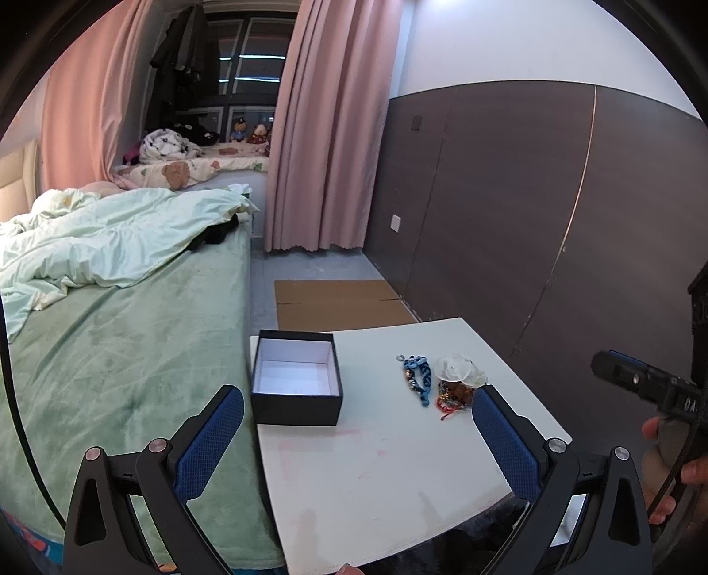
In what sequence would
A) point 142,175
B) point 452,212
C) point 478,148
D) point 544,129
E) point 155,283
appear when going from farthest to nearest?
point 142,175, point 452,212, point 478,148, point 544,129, point 155,283

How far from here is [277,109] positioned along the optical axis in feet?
4.038

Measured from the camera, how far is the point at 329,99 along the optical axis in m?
1.273

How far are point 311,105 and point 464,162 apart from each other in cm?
99.7

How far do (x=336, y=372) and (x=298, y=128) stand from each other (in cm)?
154.3

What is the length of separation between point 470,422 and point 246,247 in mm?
770

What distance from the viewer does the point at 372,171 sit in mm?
1667

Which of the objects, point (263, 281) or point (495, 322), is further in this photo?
point (263, 281)

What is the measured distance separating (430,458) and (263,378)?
0.248 metres

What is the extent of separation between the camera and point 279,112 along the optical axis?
1.241m

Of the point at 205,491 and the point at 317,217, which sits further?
the point at 317,217

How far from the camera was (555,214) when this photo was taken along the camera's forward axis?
0.620 metres

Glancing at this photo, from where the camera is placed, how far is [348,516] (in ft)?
0.718

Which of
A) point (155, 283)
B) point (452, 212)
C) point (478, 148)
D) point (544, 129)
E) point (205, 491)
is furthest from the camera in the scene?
point (452, 212)

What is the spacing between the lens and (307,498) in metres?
0.230

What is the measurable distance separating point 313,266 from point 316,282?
0.232 m

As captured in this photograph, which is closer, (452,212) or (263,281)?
(452,212)

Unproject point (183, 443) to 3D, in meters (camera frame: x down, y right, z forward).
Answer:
(0.042, -0.053, 0.064)

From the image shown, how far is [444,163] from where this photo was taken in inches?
42.70

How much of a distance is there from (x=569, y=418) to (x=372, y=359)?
26.17 inches

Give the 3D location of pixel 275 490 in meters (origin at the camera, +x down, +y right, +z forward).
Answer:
(0.192, -0.084, 0.230)

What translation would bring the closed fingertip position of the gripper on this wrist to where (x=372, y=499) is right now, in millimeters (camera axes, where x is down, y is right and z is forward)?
(171, 18, 109)

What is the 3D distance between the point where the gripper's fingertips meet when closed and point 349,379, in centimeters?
27.2

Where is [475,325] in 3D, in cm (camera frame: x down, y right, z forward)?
(7.1, 46.4, 99.1)

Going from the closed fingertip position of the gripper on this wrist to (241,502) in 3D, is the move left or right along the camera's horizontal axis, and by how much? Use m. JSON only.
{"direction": "left", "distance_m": 0.118}

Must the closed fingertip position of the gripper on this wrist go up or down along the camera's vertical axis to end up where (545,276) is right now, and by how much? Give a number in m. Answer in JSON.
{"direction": "up", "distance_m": 0.130}

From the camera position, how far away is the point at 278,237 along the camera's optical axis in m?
1.699
